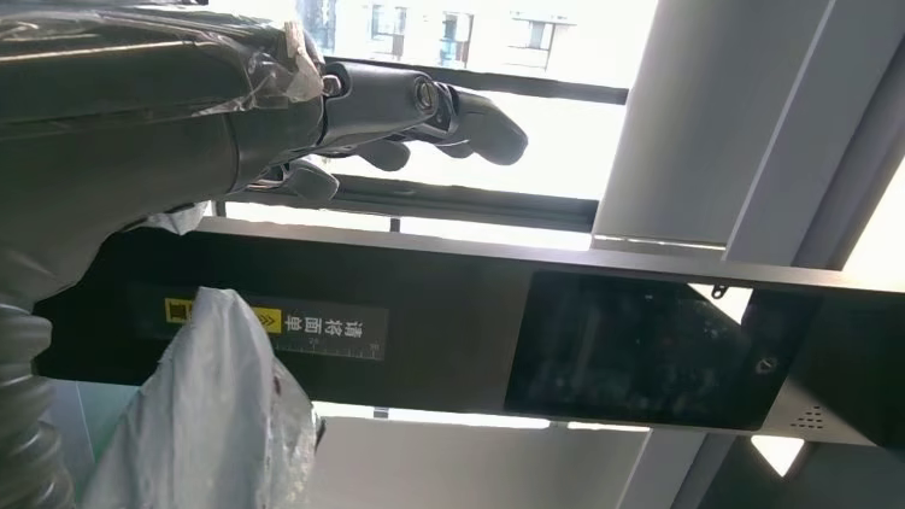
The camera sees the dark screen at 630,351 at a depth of 43 cm.
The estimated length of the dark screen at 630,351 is 23 cm.
